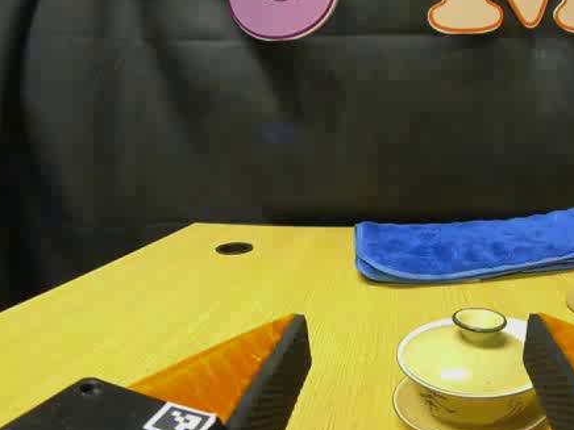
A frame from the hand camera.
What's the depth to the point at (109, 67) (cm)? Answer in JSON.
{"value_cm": 67.8}

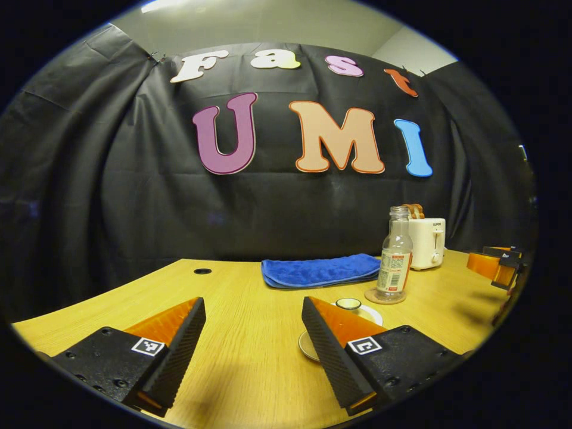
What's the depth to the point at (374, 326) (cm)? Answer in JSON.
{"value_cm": 9.4}

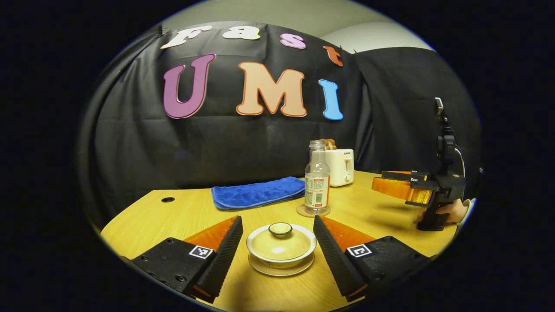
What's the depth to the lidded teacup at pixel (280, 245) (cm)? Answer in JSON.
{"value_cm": 12.7}

